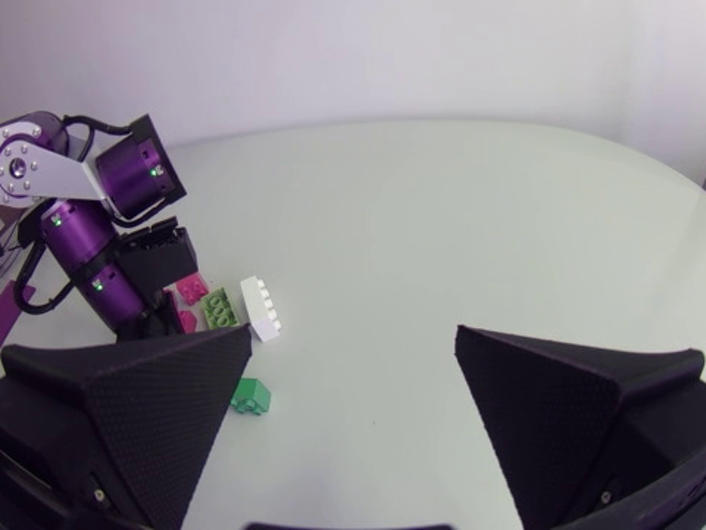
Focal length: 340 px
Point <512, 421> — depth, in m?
0.075 metres

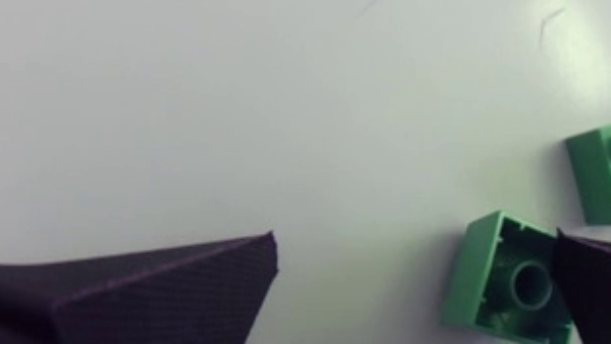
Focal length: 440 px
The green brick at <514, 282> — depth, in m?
0.105 metres

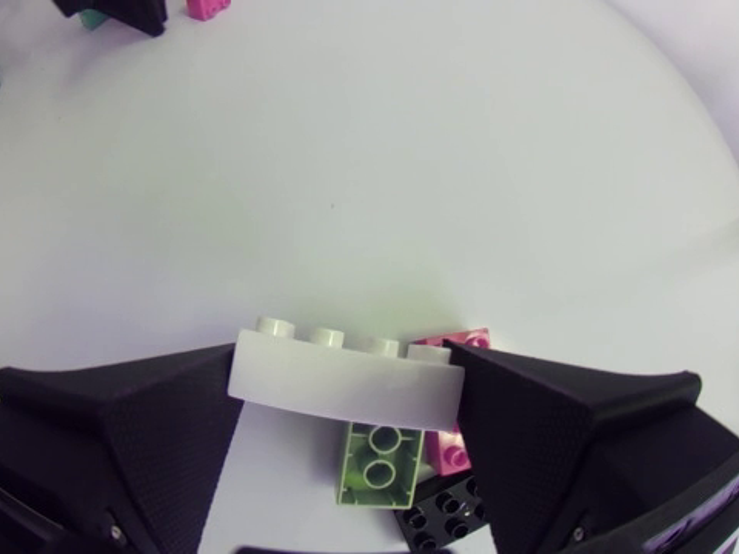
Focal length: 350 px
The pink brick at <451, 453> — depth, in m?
0.133 metres

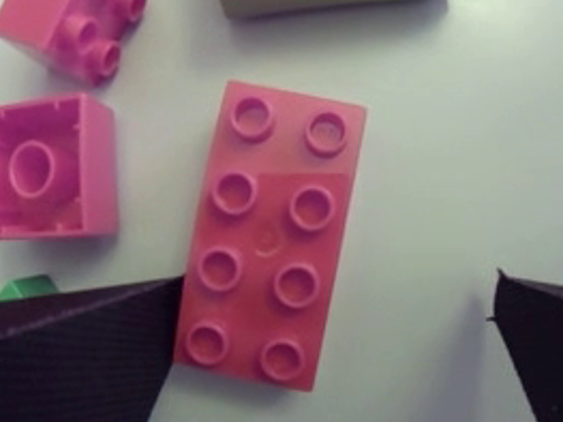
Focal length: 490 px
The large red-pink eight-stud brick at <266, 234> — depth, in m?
0.098 metres

